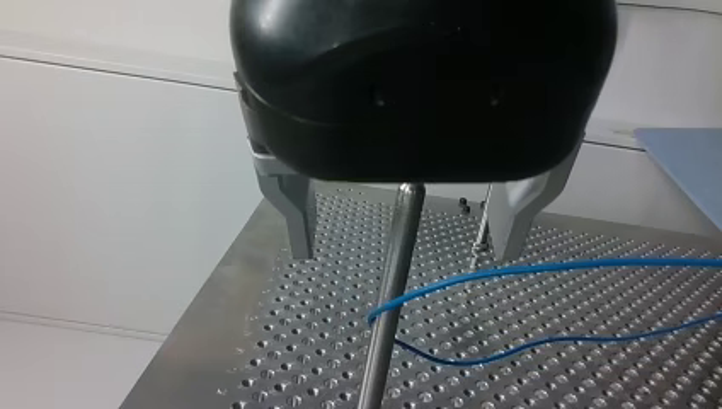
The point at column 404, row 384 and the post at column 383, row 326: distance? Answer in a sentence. The distance of the point at column 404, row 384 from the post at column 383, row 326 is about 124 millimeters.
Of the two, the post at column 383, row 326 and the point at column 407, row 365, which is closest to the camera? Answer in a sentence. The nearer to the camera, of the post at column 383, row 326 and the point at column 407, row 365, is the post at column 383, row 326.
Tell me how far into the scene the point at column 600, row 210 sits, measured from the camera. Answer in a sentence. The z-distance from the camera to the point at column 600, row 210 is 1184 millimeters.
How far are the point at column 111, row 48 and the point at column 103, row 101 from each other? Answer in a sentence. The estimated distance from the point at column 103, row 101 to the point at column 111, row 48 is 239 millimeters.
